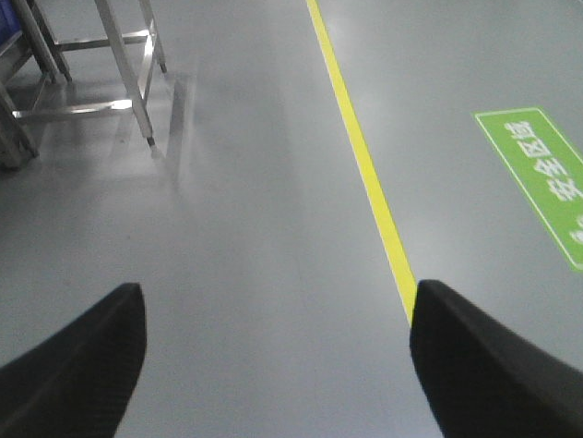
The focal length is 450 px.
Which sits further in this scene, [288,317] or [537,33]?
[537,33]

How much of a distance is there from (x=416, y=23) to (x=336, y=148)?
110.0 cm

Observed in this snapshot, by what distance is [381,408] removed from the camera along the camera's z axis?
1.09 m

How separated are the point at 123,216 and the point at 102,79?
959 mm

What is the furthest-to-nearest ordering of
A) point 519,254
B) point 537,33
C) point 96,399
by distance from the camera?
point 537,33 > point 519,254 > point 96,399

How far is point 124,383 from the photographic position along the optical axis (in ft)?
0.31

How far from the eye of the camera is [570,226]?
142.3 centimetres

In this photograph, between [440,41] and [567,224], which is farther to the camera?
[440,41]

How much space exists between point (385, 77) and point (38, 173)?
4.907 feet

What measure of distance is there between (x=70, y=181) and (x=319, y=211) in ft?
3.07

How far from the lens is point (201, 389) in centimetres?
114.0

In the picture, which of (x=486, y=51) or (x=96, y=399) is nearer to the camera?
(x=96, y=399)

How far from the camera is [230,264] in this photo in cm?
138.8

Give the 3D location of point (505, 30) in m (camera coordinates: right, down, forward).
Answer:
(1.069, -0.943, 2.272)

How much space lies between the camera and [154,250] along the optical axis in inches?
56.71

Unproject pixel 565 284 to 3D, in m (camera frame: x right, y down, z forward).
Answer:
(0.753, 0.178, 1.291)

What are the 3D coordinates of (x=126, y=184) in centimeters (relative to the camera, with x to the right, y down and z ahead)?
(-60.1, -12.7, 165.3)

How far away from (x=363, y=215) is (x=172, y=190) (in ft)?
2.22

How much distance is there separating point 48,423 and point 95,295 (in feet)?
4.54

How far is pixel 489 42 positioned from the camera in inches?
86.69

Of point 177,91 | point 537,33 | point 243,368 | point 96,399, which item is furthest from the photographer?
point 537,33

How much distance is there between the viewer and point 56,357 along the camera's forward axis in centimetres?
8.3

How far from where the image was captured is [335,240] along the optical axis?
1.43 metres
